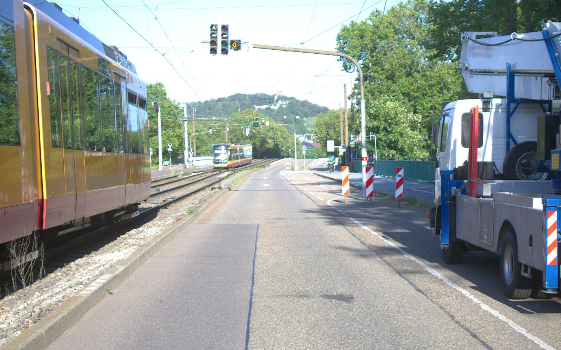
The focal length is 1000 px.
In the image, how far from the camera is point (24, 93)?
11.4 metres

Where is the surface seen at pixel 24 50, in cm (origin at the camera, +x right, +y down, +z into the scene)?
(-291, -138, 1148)

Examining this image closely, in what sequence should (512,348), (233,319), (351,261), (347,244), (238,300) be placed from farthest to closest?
(347,244) > (351,261) > (238,300) > (233,319) > (512,348)

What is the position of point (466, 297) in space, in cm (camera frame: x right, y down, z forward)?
(210, 140, 1118)

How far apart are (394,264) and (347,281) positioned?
219 cm

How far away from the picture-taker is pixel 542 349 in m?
8.19

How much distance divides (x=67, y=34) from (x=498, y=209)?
20.8 feet

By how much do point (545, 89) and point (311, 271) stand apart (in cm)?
393

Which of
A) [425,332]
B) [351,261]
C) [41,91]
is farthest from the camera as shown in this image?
[351,261]

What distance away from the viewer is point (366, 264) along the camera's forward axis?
14.5 metres

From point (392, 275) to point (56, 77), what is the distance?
16.6 feet

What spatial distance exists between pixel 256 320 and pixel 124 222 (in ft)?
41.8

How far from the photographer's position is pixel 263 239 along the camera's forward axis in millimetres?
18806

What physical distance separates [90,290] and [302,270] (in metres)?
3.84

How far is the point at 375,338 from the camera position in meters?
8.57

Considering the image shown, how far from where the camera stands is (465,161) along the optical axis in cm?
1437

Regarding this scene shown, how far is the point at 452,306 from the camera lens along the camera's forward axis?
34.6 ft

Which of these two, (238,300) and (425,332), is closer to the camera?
(425,332)

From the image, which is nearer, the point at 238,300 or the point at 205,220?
the point at 238,300

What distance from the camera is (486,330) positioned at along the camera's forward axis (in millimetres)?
9093

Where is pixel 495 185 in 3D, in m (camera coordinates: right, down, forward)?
(2.84, 0.18, 13.11)

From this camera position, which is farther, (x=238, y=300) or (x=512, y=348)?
(x=238, y=300)

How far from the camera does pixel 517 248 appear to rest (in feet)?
36.4
